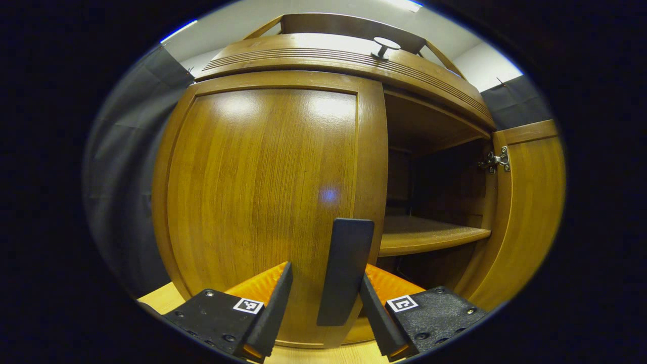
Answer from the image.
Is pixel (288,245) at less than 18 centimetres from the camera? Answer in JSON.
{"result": true}
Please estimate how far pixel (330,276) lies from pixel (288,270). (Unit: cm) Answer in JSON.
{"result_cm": 4.1}
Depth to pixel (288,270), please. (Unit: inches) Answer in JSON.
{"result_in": 5.0}
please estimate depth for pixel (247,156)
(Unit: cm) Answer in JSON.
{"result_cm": 14.4}
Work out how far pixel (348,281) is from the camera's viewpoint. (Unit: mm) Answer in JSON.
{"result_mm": 107}
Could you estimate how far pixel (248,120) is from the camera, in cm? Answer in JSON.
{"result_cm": 14.5}
